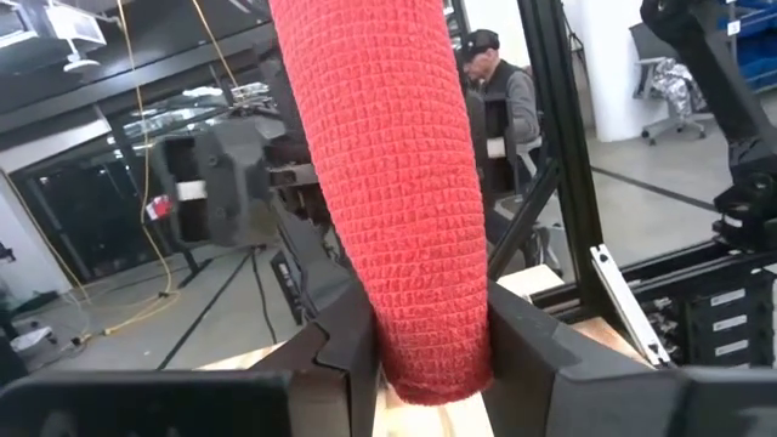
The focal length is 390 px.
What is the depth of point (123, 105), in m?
4.005
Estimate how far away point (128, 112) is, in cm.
402.3
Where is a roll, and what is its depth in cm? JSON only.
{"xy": [431, 365], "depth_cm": 8.1}
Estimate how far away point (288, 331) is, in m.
2.478
